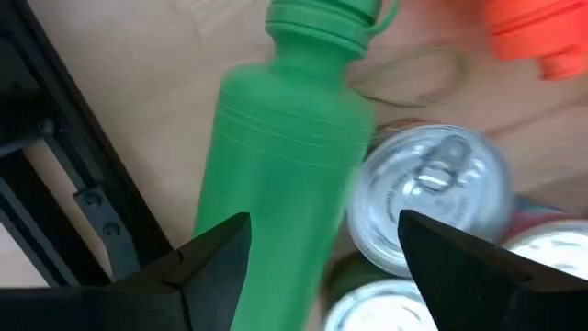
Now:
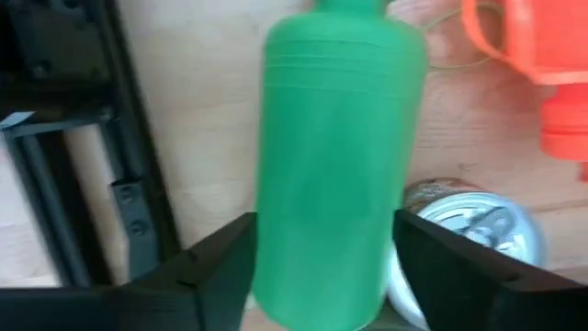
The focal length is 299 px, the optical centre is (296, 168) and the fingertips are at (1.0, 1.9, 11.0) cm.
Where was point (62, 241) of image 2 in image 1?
[42, 251]
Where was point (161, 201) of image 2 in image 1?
[132, 202]
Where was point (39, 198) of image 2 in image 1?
[10, 218]
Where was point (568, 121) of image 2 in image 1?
[515, 13]
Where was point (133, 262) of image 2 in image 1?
[115, 263]
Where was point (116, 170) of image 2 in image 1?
[74, 180]
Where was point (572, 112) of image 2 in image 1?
[517, 2]
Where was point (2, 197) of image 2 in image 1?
out of view
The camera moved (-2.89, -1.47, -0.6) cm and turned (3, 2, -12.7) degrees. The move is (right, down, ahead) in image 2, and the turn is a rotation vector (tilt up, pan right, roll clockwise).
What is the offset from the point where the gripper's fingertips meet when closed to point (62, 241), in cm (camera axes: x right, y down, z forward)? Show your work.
In image 1: (42, 251)
Lens distortion: small
With the camera's turn undone = (42, 251) rotated by (-3, -2, 12.7) degrees = (6, 209)
Disparity in x = 6 - 62 = -56 px
Pixels from centre = 6 - 296 = -290 px
Depth = (focal length × move right - pixels from centre × move ahead) / disparity = (299 × (-2.89) - (-290) × (-0.6)) / (-56) = (-864.11 - 174) / (-56) = -1038.11 / (-56) = 18.5 cm
Right of the camera ≈ -14.7 cm
Down from the camera ≈ 4.6 cm
Offset = (right, down, depth) - fingertips = (-14.7, 4.6, 18.5) - (1.0, 1.9, 11.0) = (-15.7, 2.7, 7.5) cm
Would the fingertips close on that exact spot? no
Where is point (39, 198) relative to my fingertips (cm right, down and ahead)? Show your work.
In image 1: (10, 218)
Lens distortion: small
With the camera's turn undone = (10, 218) rotated by (-3, -2, 12.7) degrees = (-18, 168)
Disparity in x = -18 - 39 = -57 px
Pixels from centre = -18 - 296 = -314 px
Depth = (focal length × move right - pixels from centre × move ahead) / disparity = (299 × (-2.89) - (-314) × (-0.6)) / (-57) = (-864.11 - 188.4) / (-57) = -1052.51 / (-57) = 18.5 cm
Right of the camera ≈ -16.2 cm
Down from the camera ≈ 1.8 cm
Offset = (right, down, depth) - fingertips = (-16.2, 1.8, 18.5) - (1.0, 1.9, 11.0) = (-17.2, -0.1, 7.5) cm
Would the fingertips close on that exact spot? no
